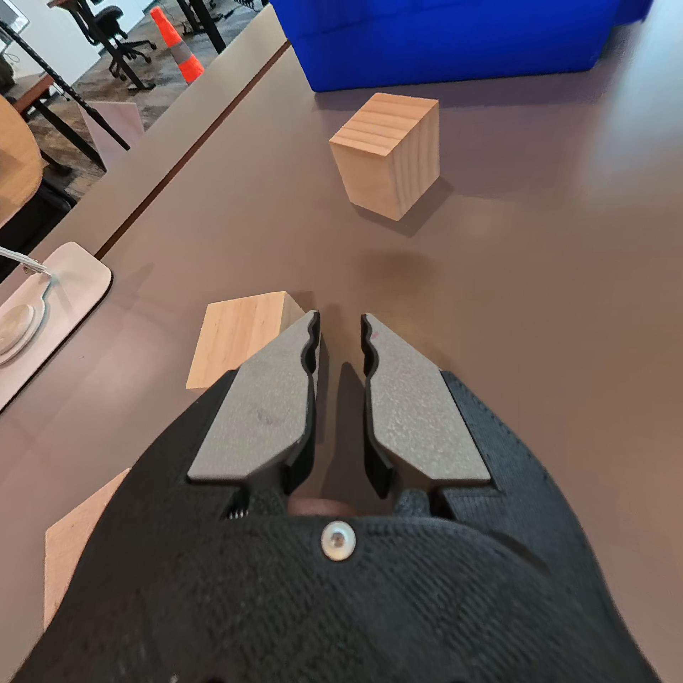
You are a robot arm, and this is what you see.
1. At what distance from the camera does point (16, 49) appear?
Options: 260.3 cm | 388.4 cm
388.4 cm
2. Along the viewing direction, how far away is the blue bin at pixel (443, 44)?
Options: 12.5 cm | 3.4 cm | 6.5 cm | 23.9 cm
23.9 cm
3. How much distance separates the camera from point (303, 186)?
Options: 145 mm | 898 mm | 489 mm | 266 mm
266 mm
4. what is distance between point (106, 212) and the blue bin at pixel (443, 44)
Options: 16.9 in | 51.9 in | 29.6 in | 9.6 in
16.9 in
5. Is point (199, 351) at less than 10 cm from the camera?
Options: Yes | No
No
